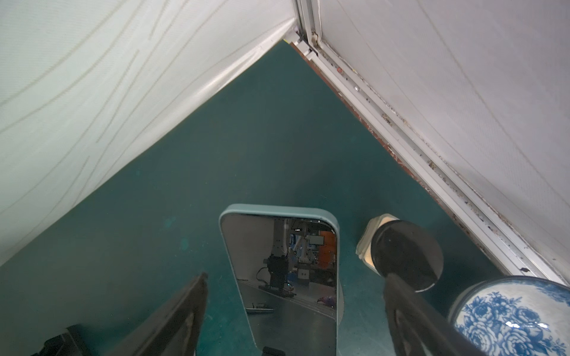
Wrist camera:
<question>Depth of pixel (x=501, y=243) from the viewer? Reply in plain English.</question>
<answer>Pixel (x=501, y=243) is at a depth of 240 mm.</answer>
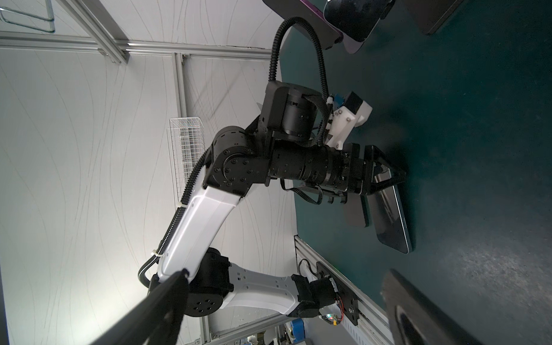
<question>Depth of pixel (x=159, y=339) from the viewer? Reply in plain English.</question>
<answer>Pixel (x=159, y=339) is at a depth of 84 mm.</answer>
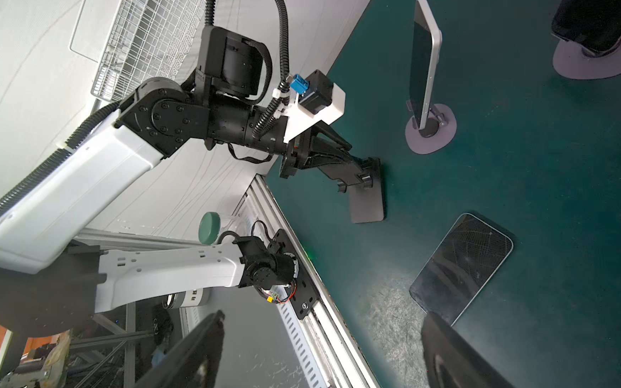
<question>Depth of pixel (x=68, y=168) from the viewer? Reply in plain English.</question>
<answer>Pixel (x=68, y=168) is at a depth of 250 mm.</answer>
